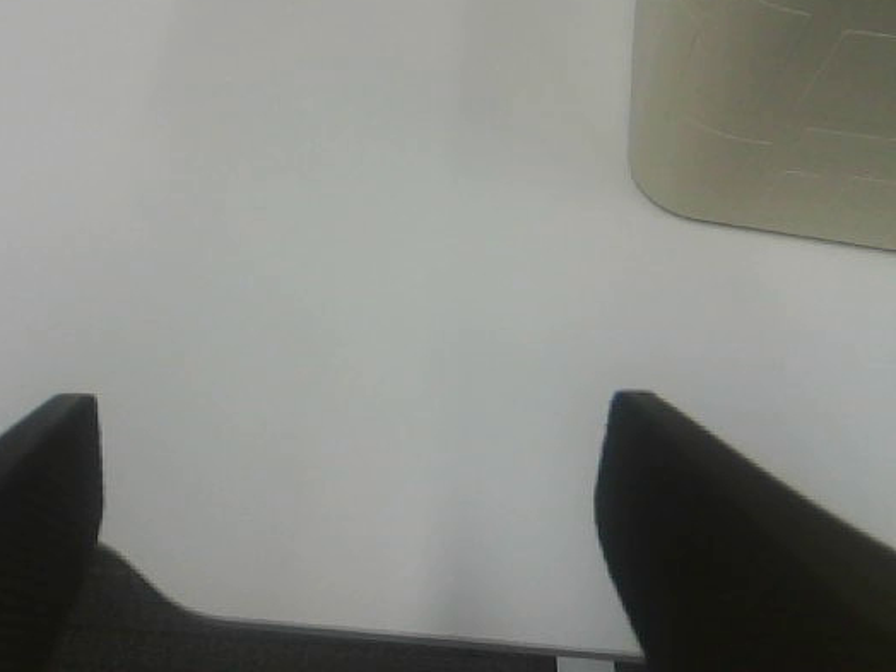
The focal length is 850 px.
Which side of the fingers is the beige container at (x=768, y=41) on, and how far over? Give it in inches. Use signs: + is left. -5.7
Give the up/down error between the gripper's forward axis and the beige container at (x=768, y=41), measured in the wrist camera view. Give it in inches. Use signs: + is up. 1.1
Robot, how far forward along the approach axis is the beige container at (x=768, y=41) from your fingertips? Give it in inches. 7.5
